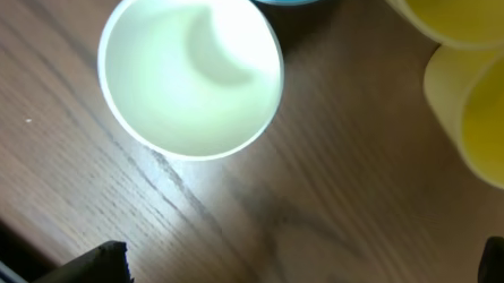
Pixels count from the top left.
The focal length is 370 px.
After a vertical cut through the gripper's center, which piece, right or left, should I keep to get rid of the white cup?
Right
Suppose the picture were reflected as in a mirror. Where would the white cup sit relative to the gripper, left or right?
Right
